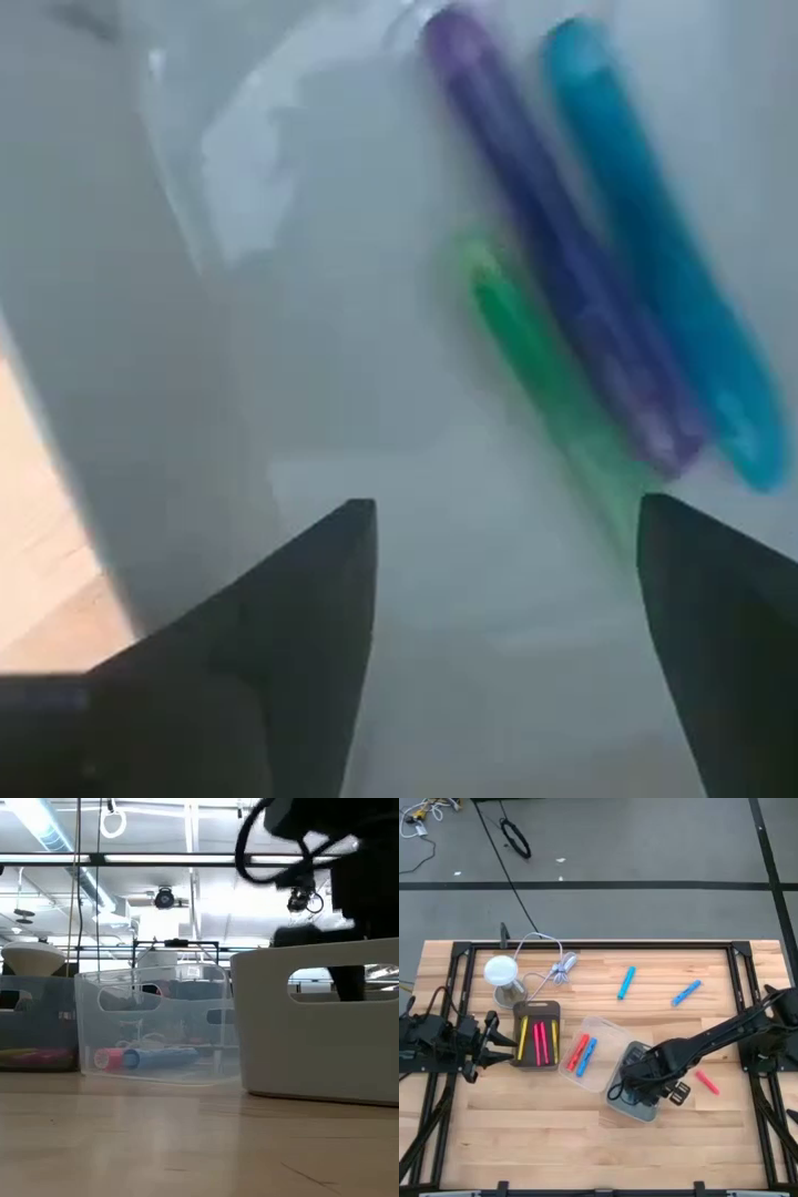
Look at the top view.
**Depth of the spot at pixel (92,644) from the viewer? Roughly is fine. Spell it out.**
One hundred forty-nine millimetres

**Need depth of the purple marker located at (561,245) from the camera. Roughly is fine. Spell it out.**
One hundred eighteen millimetres

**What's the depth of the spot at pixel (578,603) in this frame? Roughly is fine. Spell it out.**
One hundred forty-five millimetres

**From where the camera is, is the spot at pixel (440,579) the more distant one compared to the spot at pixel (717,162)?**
Yes

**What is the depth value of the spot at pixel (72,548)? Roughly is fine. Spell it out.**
One hundred forty-two millimetres

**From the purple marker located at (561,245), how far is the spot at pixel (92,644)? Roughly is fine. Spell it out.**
One hundred twenty-one millimetres

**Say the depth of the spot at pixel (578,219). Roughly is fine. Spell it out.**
One hundred eighteen millimetres

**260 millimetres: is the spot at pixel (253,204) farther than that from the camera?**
No

